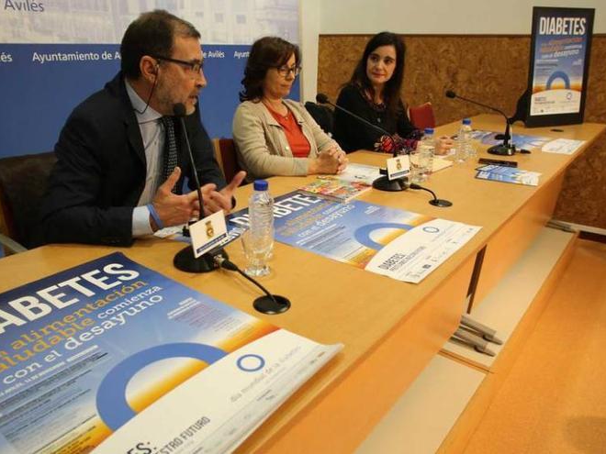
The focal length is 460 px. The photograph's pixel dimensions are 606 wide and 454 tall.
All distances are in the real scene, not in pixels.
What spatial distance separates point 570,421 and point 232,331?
1527 millimetres

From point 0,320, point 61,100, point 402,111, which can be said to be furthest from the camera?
point 402,111

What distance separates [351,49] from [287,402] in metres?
3.79

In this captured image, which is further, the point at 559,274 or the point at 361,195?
the point at 559,274

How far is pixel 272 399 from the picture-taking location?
2.12 feet

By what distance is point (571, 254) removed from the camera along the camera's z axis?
300 centimetres

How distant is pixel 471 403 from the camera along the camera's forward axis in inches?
59.8

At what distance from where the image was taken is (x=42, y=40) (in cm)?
221

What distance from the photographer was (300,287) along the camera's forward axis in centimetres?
97

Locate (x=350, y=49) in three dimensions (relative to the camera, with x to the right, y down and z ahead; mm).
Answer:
(401, -1528, 3997)

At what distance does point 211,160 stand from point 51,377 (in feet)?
3.73

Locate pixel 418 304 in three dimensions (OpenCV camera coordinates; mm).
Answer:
(230, 157, 945)

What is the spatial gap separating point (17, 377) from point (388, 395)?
75 cm

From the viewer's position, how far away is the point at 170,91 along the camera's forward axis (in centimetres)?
132

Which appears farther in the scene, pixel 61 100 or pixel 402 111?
pixel 402 111

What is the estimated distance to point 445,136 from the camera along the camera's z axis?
2545 millimetres

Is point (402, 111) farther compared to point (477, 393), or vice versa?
point (402, 111)

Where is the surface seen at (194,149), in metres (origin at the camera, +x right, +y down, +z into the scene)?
(-0.40, -0.28, 1.64)

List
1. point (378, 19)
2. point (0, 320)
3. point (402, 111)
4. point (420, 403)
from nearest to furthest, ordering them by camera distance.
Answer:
1. point (0, 320)
2. point (420, 403)
3. point (402, 111)
4. point (378, 19)

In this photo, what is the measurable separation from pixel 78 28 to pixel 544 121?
9.02 feet

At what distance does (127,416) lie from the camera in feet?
1.98

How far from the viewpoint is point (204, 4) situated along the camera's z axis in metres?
2.94

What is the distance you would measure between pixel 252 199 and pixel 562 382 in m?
1.55
